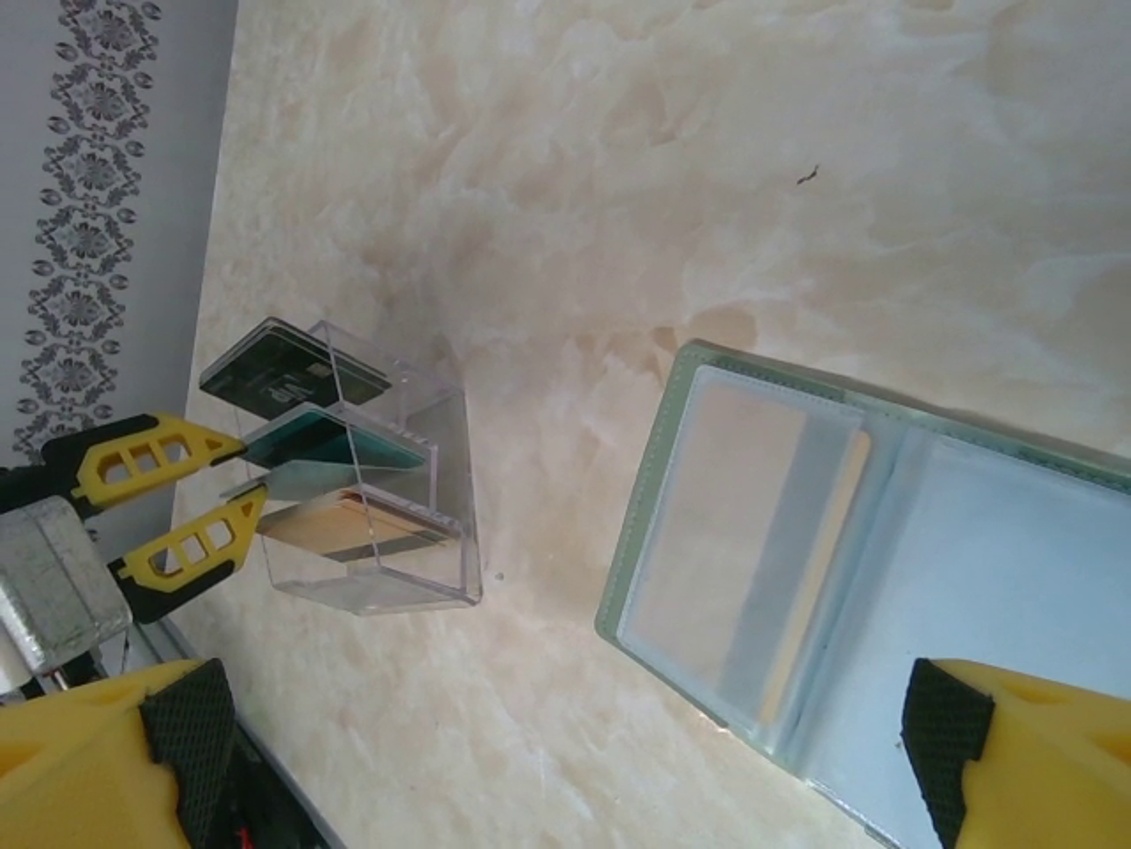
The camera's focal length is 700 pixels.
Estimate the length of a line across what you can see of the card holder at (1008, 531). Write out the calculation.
Actual size ≈ 10.2 cm
Edges: (823, 793), (933, 414)
Apparent size = √((933 - 823)² + (793 - 414)²) = 395 px
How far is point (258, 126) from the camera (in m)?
0.51
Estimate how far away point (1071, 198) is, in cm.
15.5
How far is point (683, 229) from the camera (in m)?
0.23
